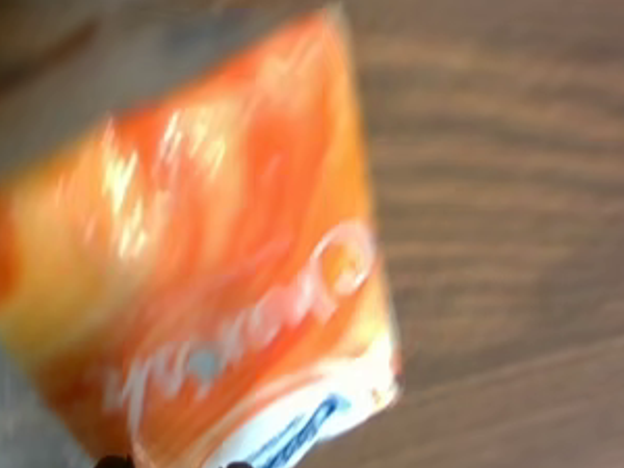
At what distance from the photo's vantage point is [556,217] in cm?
16.1

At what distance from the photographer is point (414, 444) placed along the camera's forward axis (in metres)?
0.18

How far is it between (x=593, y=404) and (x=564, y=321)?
50 mm

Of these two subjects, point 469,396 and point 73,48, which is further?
point 469,396

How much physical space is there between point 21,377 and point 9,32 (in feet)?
0.19

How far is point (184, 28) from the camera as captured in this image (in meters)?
0.09

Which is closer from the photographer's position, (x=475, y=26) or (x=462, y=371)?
(x=475, y=26)

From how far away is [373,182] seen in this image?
126 millimetres

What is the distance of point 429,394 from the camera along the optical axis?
0.565 feet

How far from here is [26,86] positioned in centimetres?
8.4

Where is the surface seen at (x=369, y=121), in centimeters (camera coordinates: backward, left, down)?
(-11.9, -0.9, -1.9)

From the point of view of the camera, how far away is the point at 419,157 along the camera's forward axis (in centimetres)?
12.9

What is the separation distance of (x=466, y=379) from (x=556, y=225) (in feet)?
0.14

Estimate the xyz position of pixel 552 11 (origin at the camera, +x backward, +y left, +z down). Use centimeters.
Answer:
(-12.8, -4.1, -3.9)

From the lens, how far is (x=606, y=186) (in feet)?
0.54

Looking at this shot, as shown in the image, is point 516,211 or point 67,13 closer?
point 67,13

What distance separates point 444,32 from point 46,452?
4.01 inches

